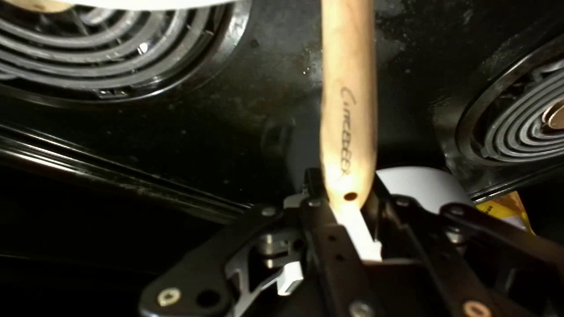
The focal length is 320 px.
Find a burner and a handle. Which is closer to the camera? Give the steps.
Burner: pixel (87, 53), depth ≈ 20.8 cm
Handle: pixel (349, 100), depth ≈ 13.5 cm
Comparison: 13.5 < 20.8
Closer to the camera: handle
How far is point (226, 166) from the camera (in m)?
0.357
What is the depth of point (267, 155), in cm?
35.0
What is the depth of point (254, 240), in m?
0.105
